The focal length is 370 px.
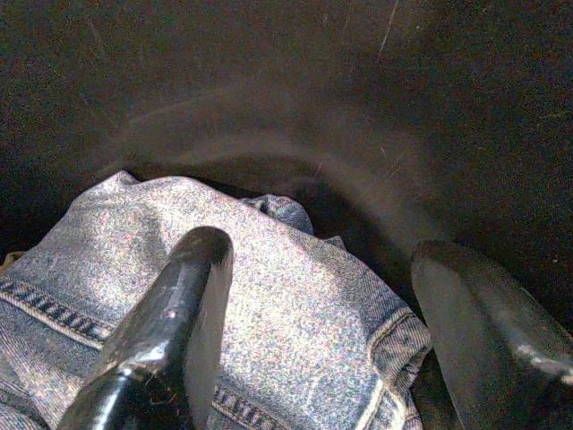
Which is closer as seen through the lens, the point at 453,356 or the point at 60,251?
the point at 453,356

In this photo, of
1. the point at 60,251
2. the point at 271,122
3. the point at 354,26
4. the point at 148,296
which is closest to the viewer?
the point at 148,296

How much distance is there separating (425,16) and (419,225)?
7.4 centimetres

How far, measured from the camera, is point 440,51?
8.9 cm

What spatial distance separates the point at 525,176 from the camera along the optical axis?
0.09m

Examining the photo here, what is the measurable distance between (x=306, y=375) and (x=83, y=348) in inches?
4.07

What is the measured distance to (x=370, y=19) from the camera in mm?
95

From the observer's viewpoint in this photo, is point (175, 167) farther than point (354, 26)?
Yes

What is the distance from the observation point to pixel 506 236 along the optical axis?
0.10 metres

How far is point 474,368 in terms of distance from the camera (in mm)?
72

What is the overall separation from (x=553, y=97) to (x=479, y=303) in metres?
0.05

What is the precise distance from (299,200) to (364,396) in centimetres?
9.7

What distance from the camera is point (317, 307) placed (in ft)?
0.55

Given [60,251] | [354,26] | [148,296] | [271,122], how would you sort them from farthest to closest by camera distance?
1. [60,251]
2. [271,122]
3. [354,26]
4. [148,296]

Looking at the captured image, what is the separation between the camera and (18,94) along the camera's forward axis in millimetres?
162

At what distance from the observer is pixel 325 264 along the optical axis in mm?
169

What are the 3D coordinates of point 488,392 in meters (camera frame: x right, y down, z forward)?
(0.037, 0.034, 0.067)

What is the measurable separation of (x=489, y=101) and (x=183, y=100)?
0.411 feet

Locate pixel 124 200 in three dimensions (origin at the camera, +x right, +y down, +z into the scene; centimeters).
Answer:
(-9.6, -0.7, 21.7)

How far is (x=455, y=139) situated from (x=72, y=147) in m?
0.19

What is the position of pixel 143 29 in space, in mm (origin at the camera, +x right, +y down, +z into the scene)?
(-52, -66, 131)

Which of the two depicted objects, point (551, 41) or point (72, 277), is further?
point (72, 277)

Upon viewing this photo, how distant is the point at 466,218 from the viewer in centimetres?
11.1
